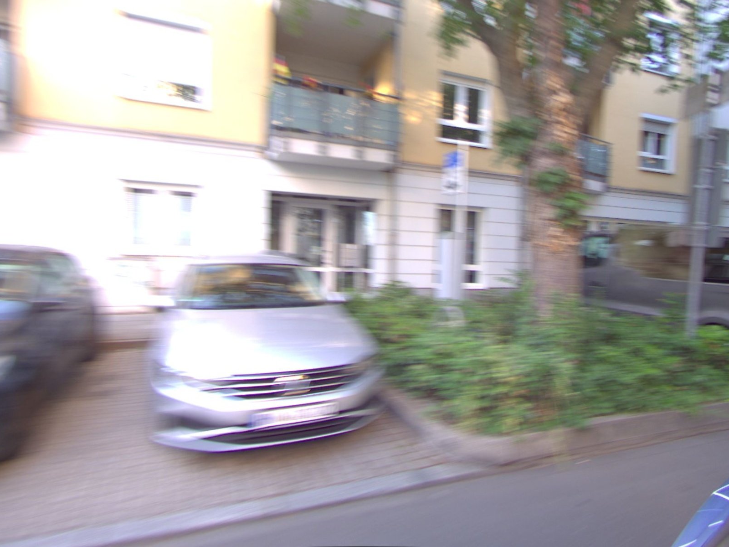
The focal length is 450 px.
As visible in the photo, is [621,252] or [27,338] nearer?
[27,338]

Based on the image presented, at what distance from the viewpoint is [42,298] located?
154 inches

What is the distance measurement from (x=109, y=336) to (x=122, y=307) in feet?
5.87

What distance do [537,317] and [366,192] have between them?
20.1 ft

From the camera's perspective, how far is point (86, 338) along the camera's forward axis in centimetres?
514

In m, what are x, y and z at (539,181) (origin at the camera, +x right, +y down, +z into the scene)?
(1.78, -0.90, 4.59)

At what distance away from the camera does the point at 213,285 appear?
5.40 meters

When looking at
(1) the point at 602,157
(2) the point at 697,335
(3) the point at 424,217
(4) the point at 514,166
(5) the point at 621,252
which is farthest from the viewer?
(1) the point at 602,157

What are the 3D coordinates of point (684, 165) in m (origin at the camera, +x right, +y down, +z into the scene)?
(9.87, -3.21, 13.93)

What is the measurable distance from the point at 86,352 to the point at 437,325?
432cm

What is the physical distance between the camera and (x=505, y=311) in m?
6.48

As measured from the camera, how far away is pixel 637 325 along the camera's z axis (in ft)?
18.2

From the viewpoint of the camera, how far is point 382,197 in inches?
403

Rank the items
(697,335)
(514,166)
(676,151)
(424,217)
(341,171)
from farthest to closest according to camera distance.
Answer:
(676,151) > (424,217) > (341,171) > (697,335) > (514,166)

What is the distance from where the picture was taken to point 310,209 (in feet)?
41.5

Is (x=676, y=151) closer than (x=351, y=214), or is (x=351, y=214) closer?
(x=351, y=214)

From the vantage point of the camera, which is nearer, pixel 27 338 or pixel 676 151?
pixel 27 338

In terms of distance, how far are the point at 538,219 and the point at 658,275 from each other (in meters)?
3.33

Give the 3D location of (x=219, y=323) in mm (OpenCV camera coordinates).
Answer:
(-1181, 391, 3688)

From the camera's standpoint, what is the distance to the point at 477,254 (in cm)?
1166

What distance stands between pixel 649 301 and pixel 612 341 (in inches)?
66.4

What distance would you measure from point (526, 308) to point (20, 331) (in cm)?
442

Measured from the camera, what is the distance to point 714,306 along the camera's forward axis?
19.5 ft
